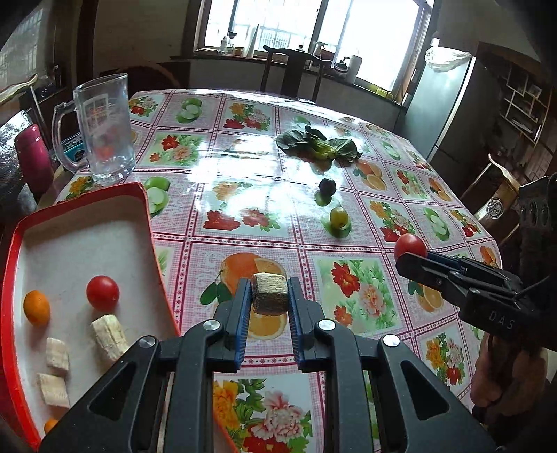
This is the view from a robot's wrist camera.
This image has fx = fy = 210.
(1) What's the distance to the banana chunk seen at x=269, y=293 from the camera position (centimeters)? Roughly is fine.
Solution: About 11 cm
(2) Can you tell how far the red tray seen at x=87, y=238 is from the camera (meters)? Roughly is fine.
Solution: About 0.18 m
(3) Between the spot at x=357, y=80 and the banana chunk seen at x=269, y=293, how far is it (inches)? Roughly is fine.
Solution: About 75 in
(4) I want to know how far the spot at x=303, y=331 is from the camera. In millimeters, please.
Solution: About 77 mm
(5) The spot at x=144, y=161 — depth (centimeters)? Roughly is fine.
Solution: About 30 cm
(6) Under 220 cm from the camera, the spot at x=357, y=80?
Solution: Yes
